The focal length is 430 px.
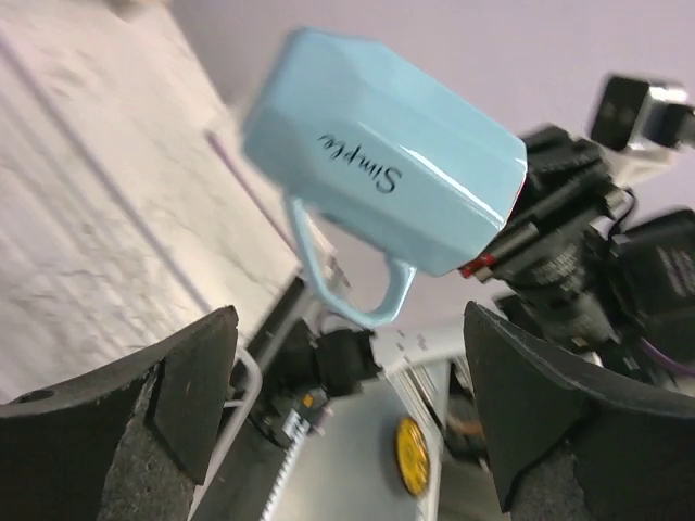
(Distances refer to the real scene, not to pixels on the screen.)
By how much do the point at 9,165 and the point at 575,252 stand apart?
46.5 cm

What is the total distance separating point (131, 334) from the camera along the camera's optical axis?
1.414 feet

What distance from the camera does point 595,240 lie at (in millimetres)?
269

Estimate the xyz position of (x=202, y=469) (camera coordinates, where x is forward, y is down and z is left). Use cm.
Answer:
(11.6, 5.7, 4.2)

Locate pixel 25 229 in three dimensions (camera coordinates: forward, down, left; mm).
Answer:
(372, -29, 290)

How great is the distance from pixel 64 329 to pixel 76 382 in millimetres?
357

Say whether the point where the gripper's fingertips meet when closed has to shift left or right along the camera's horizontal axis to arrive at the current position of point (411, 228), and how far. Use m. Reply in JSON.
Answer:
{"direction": "right", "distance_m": 0.025}

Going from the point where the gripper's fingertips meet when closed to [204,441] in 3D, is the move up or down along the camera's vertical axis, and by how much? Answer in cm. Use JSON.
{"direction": "down", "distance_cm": 3.1}

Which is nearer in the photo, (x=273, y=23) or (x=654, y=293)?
(x=654, y=293)

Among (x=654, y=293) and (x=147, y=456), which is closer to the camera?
(x=147, y=456)

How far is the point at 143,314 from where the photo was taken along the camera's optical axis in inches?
17.76

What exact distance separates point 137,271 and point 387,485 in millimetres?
593

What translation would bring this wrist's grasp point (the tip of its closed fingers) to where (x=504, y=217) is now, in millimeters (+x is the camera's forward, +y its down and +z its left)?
(28, -37, -65)

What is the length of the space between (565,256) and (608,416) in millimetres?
211

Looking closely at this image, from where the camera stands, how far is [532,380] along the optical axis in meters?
0.091

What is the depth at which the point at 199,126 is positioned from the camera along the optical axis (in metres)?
0.626

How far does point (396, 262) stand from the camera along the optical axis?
0.197m

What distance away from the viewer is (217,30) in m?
0.693

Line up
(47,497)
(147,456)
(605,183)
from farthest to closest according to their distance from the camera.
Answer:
1. (605,183)
2. (147,456)
3. (47,497)

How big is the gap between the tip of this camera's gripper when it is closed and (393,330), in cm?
42.3

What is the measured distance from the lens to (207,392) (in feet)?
0.394

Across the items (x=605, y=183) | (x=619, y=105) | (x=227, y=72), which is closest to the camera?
(x=605, y=183)

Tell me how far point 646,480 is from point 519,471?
0.146 feet

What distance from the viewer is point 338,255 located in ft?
2.870

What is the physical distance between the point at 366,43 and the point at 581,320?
0.746ft

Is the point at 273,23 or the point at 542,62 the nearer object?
the point at 542,62

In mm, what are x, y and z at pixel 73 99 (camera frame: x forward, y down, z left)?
(453, -176, 302)
